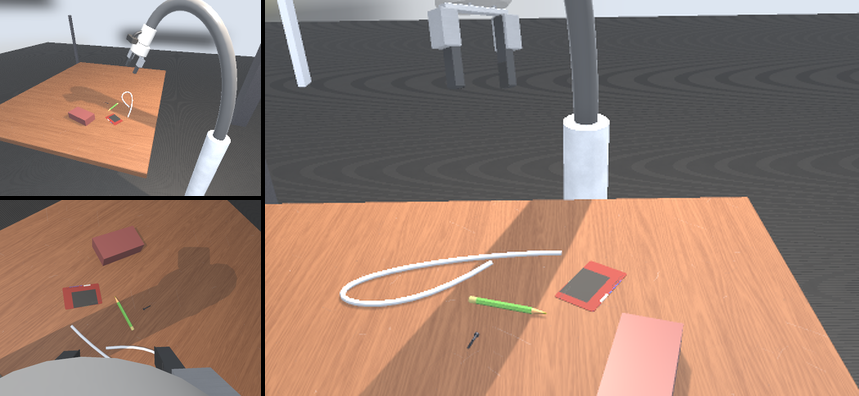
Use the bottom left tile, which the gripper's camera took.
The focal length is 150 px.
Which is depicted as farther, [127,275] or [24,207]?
[24,207]

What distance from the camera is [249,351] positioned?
43.7cm

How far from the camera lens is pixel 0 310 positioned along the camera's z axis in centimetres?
31.6

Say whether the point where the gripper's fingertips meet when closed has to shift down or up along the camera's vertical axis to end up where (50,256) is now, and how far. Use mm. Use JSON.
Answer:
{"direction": "up", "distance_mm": 153}

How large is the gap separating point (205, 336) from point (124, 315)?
0.777ft

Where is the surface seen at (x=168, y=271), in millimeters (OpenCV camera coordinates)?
(112, -79, 448)

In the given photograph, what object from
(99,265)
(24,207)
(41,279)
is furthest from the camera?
(24,207)

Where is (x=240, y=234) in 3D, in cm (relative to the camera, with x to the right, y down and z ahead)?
(42.1, -24.3, 57.7)

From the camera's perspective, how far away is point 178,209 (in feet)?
1.748

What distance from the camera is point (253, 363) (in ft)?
1.408

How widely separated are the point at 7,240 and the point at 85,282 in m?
0.207

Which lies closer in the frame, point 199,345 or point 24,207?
point 199,345

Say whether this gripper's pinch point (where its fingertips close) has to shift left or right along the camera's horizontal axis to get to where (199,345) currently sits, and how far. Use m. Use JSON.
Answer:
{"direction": "right", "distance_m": 0.195}

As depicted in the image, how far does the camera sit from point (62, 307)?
0.347 meters

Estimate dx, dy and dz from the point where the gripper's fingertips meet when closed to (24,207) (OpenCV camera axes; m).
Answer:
(-0.751, -0.696, 0.954)

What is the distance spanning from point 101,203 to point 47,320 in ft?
1.224

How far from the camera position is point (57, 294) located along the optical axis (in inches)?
13.88

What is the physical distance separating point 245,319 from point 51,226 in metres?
0.622

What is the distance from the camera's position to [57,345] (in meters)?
0.323

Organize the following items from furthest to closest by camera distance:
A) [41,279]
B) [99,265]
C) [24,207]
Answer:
1. [24,207]
2. [99,265]
3. [41,279]

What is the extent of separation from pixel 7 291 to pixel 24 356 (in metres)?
0.144

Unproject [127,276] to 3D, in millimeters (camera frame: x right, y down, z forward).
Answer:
(-8, -59, 410)

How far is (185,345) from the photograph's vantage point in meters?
0.394

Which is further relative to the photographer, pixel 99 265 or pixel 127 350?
pixel 99 265

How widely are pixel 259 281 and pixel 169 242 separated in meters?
0.352

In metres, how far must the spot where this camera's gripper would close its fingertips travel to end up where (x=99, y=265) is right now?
0.313

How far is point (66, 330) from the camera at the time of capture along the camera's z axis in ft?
1.101
